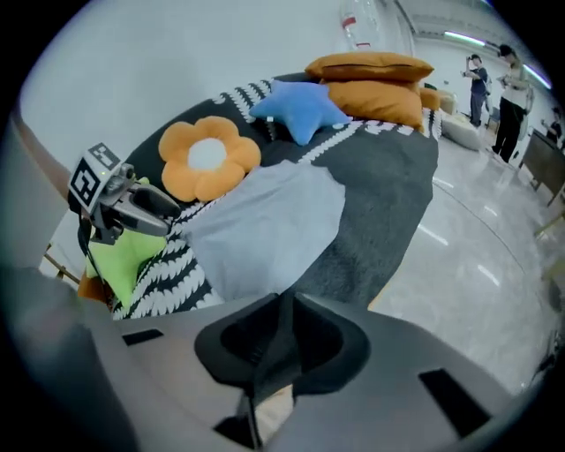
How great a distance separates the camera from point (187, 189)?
33.7 centimetres

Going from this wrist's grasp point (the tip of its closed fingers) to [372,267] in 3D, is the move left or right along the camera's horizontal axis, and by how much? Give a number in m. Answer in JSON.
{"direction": "right", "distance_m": 0.114}

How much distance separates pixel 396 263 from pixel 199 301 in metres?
0.292

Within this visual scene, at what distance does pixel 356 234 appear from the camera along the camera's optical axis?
0.171 metres

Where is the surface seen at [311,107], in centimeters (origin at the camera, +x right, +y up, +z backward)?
(9.2, 40.4, -36.7)

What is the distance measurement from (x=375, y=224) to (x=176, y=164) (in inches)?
20.61

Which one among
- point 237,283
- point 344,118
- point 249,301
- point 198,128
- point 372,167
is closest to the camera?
point 249,301

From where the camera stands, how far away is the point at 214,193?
0.345 m

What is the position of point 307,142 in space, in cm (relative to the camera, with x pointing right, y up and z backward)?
(7.7, 27.3, -39.8)

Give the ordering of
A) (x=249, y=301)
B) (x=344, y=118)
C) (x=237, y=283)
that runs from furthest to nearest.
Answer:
(x=344, y=118) > (x=237, y=283) > (x=249, y=301)

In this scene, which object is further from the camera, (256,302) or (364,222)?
(364,222)

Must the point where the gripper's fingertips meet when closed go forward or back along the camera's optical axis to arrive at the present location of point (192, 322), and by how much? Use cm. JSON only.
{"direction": "back", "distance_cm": 5.8}

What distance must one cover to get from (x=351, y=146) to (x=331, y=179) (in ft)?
0.554

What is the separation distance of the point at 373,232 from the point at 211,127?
522 millimetres

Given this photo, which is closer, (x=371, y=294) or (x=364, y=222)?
(x=371, y=294)

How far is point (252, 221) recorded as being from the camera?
217 millimetres

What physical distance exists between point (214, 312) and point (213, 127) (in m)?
0.506

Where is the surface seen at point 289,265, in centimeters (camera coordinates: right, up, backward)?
(0.6, -5.0, -16.2)

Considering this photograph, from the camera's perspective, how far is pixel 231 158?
14.79 inches

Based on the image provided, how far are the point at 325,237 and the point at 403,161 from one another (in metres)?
0.267

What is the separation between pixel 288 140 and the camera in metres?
0.458

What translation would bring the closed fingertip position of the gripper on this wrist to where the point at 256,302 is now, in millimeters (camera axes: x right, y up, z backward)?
(-13, -3, 18)

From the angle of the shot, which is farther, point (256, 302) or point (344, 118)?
point (344, 118)

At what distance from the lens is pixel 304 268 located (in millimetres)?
157

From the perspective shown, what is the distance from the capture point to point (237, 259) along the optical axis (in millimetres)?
180

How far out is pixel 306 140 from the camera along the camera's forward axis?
397 millimetres

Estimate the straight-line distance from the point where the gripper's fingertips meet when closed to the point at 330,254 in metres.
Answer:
0.086
